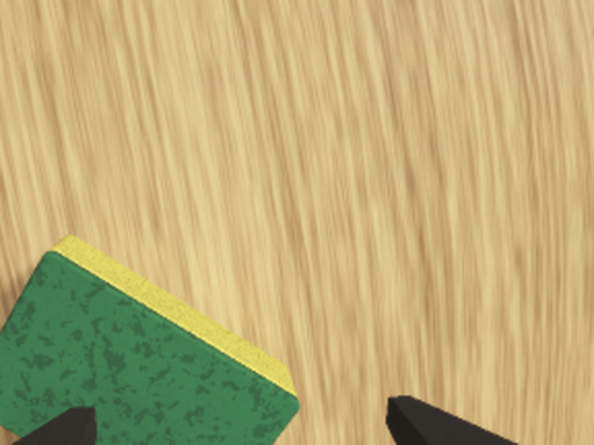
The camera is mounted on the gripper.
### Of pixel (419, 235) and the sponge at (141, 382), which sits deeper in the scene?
pixel (419, 235)

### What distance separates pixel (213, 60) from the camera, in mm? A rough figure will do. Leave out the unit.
227

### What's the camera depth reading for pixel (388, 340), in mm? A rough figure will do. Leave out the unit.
253

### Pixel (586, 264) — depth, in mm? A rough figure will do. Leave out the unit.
262

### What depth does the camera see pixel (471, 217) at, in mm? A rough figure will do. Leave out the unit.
250

